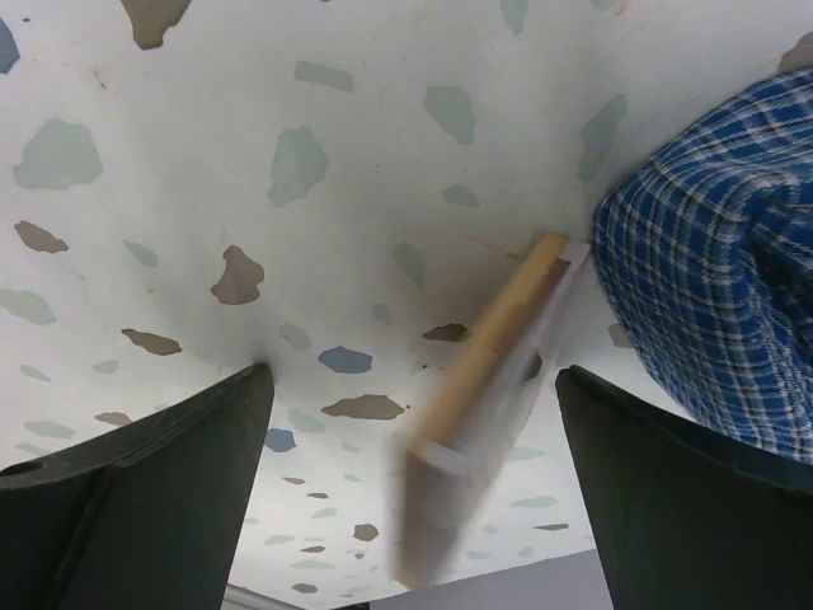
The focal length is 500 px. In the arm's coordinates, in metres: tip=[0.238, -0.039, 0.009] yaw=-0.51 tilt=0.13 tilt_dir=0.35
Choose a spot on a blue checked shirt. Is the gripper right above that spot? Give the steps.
Blue checked shirt: at (704, 238)
Spot straight below the gripper: (411, 364)
Gap right in the image ≈ 0.045 m
Gap up in the image ≈ 0.071 m
Image right, in the arm's axes = (cos(yaw), sin(yaw)) = (cos(-0.51), sin(-0.51)) = (0.873, -0.488)
Image up, in the arm's axes = (-sin(yaw), cos(yaw)) = (0.488, 0.873)
Move = gap right × image right + gap up × image up = 0.045 × (0.873, -0.488) + 0.071 × (0.488, 0.873) = (0.074, 0.040) m
New position = tip + move = (0.238, -0.039) + (0.074, 0.040) = (0.312, 0.001) m
Length of the move = √(0.074² + 0.040²) = 0.084 m
Lined up (within 0.02 m)? 0.084 ≥ 0.02, so no
